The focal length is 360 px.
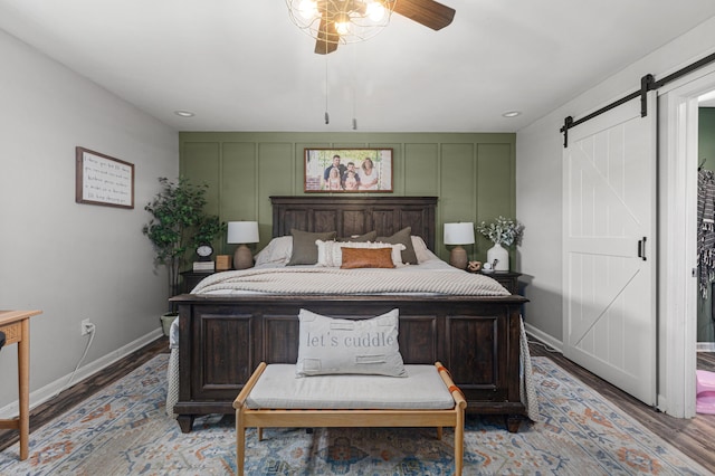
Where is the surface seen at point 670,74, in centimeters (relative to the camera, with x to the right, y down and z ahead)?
(206, -107, 239)

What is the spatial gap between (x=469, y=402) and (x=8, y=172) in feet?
10.6

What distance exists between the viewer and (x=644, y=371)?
2570 mm

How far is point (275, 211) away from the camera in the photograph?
15.0 feet

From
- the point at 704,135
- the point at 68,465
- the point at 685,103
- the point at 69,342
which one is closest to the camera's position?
the point at 68,465

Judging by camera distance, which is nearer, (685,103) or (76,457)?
(76,457)

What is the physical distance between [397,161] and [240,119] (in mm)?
1945

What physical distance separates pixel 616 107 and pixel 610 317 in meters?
1.67

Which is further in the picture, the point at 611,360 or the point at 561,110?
the point at 561,110

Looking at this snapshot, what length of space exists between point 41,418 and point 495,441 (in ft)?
9.24

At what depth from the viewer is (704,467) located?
6.04 feet

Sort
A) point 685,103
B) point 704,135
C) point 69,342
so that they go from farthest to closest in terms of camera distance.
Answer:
point 704,135, point 69,342, point 685,103

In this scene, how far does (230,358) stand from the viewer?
222 cm

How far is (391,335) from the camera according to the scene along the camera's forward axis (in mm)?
2039

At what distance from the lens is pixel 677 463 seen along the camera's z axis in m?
1.87

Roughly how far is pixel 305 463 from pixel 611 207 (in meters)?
2.91

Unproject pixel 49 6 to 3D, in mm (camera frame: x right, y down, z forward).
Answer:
(-1751, -1319, 2070)

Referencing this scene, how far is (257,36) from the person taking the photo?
2.38 meters

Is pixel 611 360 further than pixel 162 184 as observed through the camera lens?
No

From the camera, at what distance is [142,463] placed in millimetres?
1882

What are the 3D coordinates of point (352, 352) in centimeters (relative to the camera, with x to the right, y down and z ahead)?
(-3, 62, 195)

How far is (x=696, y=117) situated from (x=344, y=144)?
131 inches

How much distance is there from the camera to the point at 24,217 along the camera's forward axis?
2443 mm
